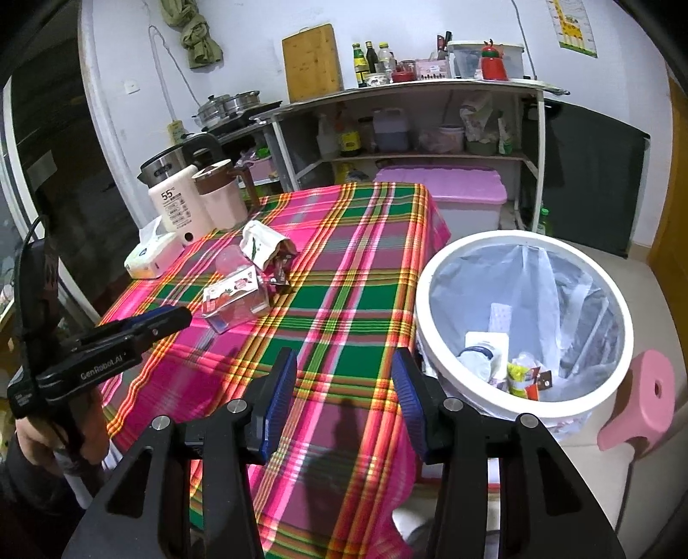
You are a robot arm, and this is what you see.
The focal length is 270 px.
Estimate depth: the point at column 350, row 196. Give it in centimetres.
The camera sees the point at column 350, row 196 at a depth of 47.0 cm.
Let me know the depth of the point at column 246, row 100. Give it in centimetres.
From where the picture was taken, the point at column 246, row 100 is about 99.7 cm away.
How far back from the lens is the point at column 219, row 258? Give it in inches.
The point at column 219, row 258 lies at roughly 13.1 in from the camera.
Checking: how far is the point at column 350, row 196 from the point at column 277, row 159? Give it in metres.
The distance from the point at column 350, row 196 to the point at column 277, row 159 is 0.708 m.
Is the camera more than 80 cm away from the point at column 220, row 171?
Nope.
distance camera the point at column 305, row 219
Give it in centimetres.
The camera is separated from the point at column 305, row 219 by 44.1 cm.
